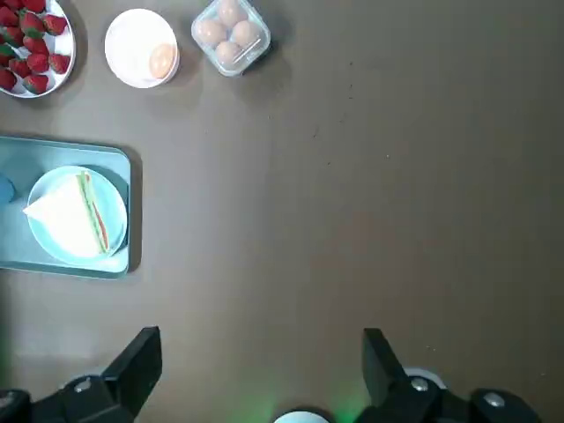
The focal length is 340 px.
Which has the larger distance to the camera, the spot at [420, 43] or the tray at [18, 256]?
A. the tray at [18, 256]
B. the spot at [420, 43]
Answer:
A
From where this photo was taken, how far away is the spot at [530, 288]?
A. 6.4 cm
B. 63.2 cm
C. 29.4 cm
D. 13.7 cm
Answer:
B
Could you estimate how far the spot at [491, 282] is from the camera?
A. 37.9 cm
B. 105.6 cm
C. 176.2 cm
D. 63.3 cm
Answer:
D
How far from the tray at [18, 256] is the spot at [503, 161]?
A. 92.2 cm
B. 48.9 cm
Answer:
A
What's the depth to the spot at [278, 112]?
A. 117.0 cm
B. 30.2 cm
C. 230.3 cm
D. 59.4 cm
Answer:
D
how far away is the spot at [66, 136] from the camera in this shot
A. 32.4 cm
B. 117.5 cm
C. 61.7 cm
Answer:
C
